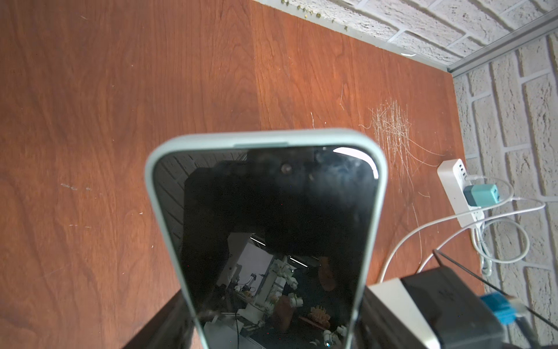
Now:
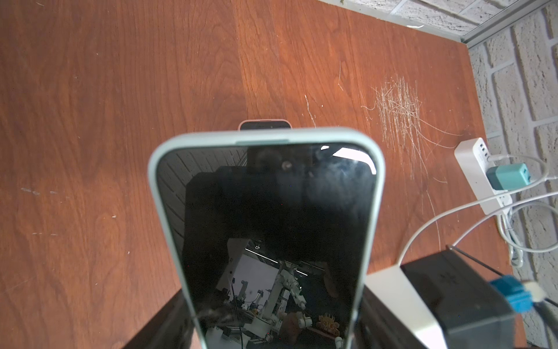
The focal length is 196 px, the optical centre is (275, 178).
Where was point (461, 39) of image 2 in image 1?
[447, 69]
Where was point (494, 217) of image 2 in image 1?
[469, 230]
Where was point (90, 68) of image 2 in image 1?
[126, 78]
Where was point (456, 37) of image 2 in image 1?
[443, 67]
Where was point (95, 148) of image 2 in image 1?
[127, 150]
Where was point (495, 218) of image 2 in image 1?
[469, 231]
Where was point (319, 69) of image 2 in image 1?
[324, 89]
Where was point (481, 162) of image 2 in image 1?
[459, 180]
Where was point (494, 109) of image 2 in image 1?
[473, 133]
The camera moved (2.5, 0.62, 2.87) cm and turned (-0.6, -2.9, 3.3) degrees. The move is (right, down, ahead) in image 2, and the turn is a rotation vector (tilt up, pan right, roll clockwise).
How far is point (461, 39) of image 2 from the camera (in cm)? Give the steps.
Match in image 1: (447, 69)
Lens distortion: small, but non-square pixels can throw off triangulation
Depth by eye ≈ 50.9 cm
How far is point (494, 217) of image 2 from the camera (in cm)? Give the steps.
Match in image 1: (469, 230)
Lens distortion: small
Corrected for the turn = (469, 230) rotated by (0.6, 2.9, -3.3) degrees = (492, 218)
Disparity in x = 492 - 494 = -2 px, too small to triangulate
Depth by eye ≈ 44.2 cm
